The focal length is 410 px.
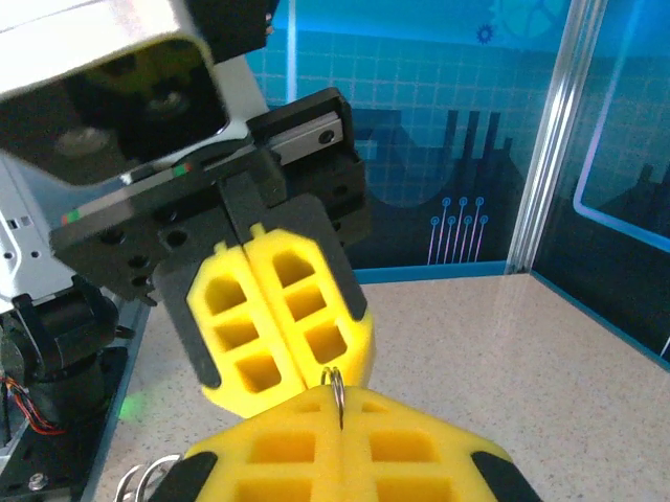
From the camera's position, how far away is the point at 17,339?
0.346m

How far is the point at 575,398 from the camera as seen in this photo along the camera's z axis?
0.502 meters

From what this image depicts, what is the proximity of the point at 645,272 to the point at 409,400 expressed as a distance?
17.60 inches

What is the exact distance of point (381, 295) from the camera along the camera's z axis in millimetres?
709

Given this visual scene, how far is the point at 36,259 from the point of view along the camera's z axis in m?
0.345

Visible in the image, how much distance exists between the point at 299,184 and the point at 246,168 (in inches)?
1.09

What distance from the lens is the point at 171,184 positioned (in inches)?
4.95

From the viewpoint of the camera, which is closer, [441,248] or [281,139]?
[281,139]

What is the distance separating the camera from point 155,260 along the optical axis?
5.28 inches

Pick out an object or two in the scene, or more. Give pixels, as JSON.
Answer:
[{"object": "small wire ring", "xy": [336, 387]}]

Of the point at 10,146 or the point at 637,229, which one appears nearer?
the point at 10,146

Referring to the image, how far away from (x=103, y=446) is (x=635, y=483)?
1.721ft

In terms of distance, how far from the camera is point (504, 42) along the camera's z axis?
0.702 m

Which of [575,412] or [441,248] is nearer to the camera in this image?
[575,412]

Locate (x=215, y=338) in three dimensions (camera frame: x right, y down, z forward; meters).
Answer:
(-0.033, 0.022, 0.111)

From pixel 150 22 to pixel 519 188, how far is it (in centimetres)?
87.2

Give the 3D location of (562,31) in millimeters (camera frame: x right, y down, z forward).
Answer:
(400, -396, 718)

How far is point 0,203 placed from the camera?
32.4 centimetres
